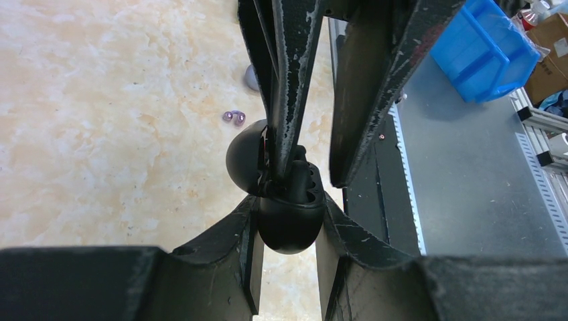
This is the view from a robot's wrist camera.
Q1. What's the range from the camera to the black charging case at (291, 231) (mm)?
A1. about 97mm

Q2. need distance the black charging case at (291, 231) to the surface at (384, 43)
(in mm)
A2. about 66mm

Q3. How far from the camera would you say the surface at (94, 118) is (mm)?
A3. about 343mm

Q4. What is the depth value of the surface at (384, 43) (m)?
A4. about 0.087m

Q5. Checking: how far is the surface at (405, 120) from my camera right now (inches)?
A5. about 21.4in

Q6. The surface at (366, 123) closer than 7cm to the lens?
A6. no

